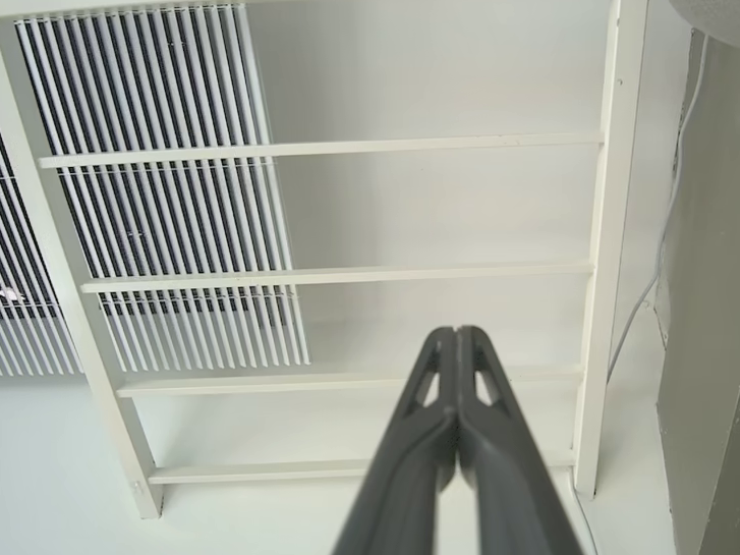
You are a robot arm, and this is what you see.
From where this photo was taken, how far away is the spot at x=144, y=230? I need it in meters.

Maybe 0.887 m.

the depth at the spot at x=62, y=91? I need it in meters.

About 0.829 m from the camera.

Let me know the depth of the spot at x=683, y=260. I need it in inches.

Close to 32.6 in.

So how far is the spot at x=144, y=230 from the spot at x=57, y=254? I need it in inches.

It comes to 5.1 in.

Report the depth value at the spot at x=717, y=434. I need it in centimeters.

70.5 cm from the camera.

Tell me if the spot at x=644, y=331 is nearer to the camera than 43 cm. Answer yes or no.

No

